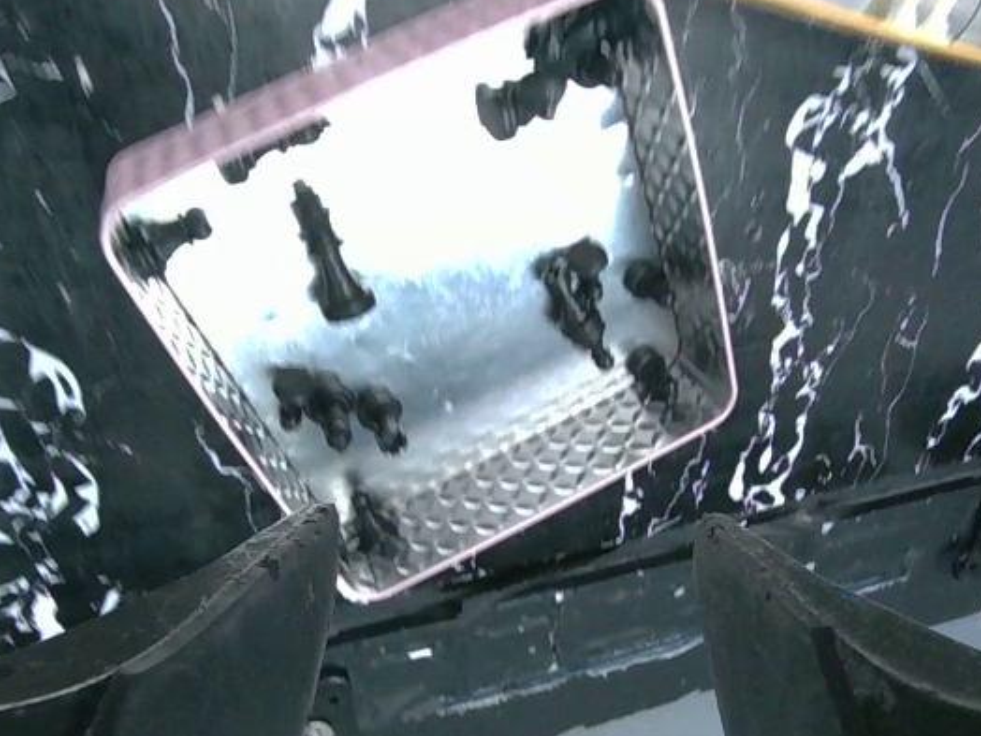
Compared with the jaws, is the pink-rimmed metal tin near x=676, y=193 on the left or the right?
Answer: right
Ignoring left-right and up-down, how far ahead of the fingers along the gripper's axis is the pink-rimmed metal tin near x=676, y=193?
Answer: 166 millimeters
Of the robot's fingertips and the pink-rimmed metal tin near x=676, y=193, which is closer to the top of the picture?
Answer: the pink-rimmed metal tin near x=676, y=193
